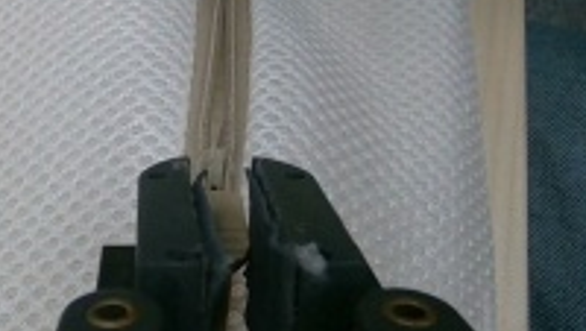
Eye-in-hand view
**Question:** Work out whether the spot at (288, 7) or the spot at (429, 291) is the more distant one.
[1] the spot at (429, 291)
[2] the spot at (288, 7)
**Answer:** [2]

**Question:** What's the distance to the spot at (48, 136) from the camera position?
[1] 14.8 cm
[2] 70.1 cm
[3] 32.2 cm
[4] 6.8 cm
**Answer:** [1]

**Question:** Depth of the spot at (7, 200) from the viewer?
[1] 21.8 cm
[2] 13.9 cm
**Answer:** [2]

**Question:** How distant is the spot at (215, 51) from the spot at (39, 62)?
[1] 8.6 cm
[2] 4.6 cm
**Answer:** [2]

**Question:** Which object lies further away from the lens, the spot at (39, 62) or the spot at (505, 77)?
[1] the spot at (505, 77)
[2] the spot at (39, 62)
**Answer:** [1]

